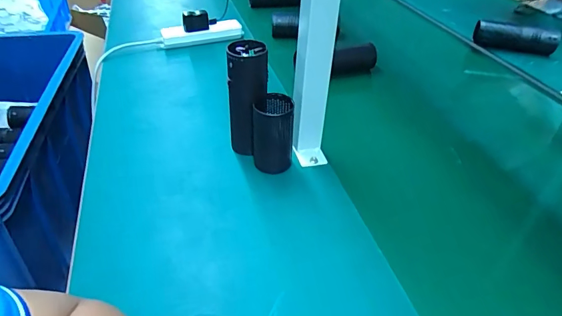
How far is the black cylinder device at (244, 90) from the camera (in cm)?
56.8
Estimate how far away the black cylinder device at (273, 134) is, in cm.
56.0
